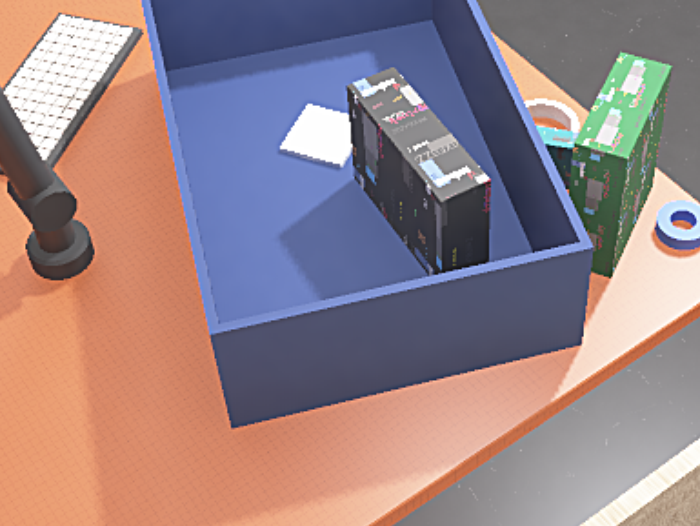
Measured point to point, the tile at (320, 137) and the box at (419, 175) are 0.29 m apart.
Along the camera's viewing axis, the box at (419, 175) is 1.44 m out.
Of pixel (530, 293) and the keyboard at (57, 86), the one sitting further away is the keyboard at (57, 86).
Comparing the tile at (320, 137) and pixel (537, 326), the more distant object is the tile at (320, 137).
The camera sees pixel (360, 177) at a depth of 1.63 m.
